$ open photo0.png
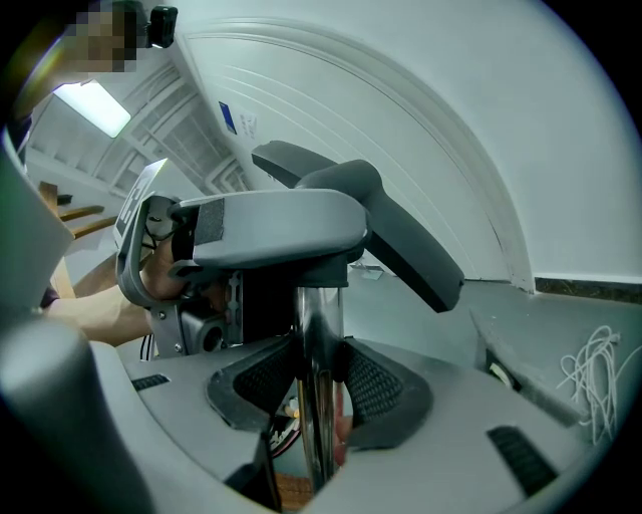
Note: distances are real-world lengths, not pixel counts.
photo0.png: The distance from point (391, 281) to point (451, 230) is eighty-one centimetres.
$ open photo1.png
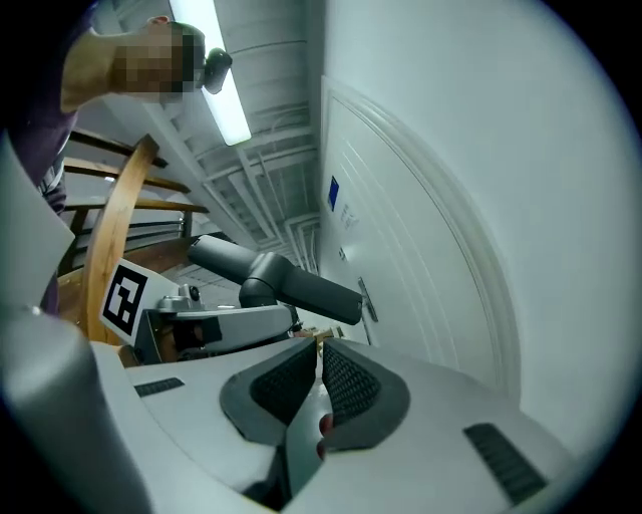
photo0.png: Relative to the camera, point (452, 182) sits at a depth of thirty-four centimetres.
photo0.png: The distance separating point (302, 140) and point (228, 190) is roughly two hundred centimetres.
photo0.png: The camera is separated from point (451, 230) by forty-eight centimetres.
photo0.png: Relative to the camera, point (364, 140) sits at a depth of forty-four centimetres.
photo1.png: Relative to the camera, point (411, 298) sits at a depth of sixty centimetres.
